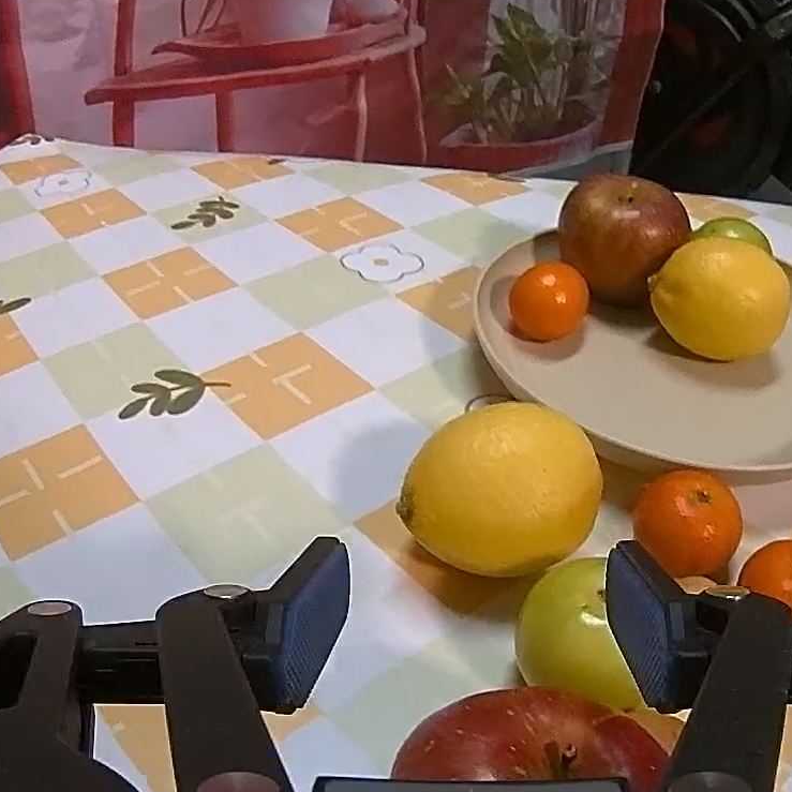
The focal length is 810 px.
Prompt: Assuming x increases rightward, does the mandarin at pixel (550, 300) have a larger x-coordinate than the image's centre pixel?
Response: yes

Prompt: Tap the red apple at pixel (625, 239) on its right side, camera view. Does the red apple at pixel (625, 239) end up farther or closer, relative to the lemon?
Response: closer

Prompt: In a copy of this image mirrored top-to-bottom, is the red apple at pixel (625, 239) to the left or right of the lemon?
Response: right

